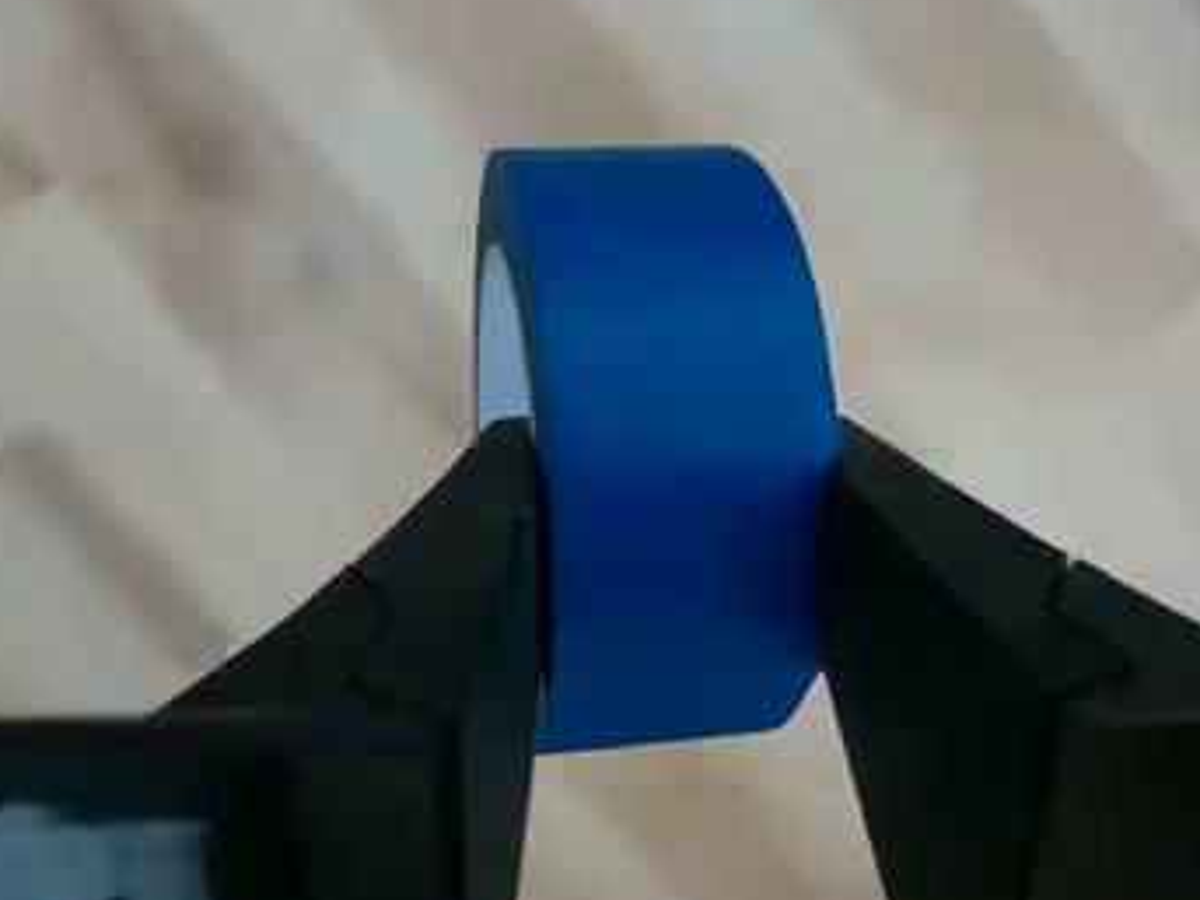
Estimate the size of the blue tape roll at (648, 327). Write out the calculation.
Real span ≈ 5.7 cm
Edge pixels: (628, 152), (693, 737)
Span in the image = √((693 - 628)² + (737 - 152)²) = 589 px
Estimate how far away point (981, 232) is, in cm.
30.3
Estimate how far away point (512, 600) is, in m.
0.074
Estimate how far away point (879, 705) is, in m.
0.086
